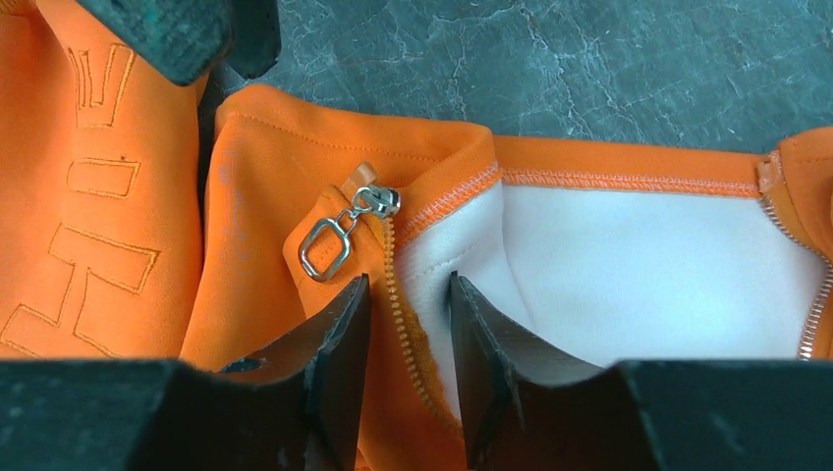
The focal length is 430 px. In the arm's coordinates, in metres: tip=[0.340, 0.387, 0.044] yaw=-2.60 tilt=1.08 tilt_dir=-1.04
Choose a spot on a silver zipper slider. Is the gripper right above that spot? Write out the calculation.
Silver zipper slider: at (378, 201)
Going straight down, the gripper lands at: (409, 284)
Offset right in the picture ~ -0.010 m
Offset up in the picture ~ 0.026 m
Picture right, in the arm's axes = (cos(yaw), sin(yaw)) = (cos(-2.60), sin(-2.60)) = (-0.857, -0.516)
Picture up, in the arm's axes = (-sin(yaw), cos(yaw)) = (0.516, -0.857)
Move = offset right * picture right + offset up * picture up = -0.010 * (-0.857, -0.516) + 0.026 * (0.516, -0.857) = (0.022, -0.017) m
New position = tip + move = (0.340, 0.387) + (0.022, -0.017) = (0.362, 0.370) m
Distance to move = sqrt(0.022**2 + (-0.017)**2) = 0.028 m
Lined up (within 0.02 m)? 0.028 >= 0.02, so no
